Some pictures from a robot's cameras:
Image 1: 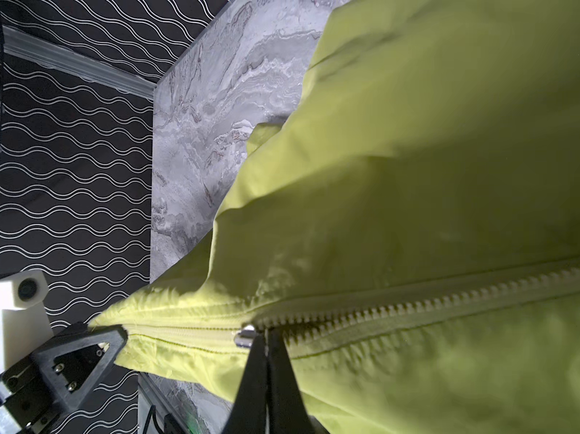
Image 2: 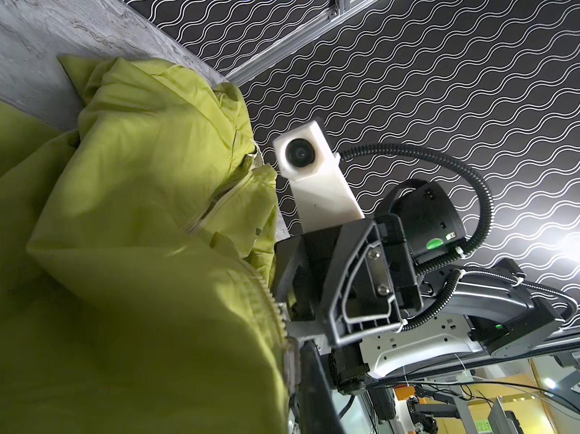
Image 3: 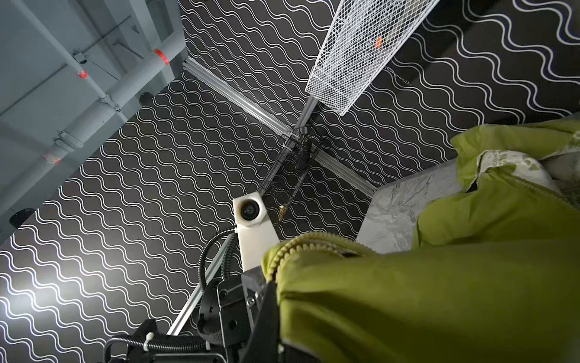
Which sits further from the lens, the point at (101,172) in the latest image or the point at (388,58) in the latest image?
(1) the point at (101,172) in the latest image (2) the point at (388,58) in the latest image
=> (1)
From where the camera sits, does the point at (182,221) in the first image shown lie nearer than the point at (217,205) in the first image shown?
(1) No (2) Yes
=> (1)
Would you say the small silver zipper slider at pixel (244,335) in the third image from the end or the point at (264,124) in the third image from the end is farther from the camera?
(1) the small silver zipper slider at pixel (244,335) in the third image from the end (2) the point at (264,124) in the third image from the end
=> (2)
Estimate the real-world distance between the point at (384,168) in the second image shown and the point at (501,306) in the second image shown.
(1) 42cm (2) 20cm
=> (1)
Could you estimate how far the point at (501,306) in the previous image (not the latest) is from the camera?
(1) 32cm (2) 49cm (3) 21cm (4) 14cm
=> (1)
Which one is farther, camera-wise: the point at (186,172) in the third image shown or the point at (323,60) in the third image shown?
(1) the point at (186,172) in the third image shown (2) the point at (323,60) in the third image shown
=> (1)
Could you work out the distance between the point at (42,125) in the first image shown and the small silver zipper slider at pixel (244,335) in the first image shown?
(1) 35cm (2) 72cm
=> (2)
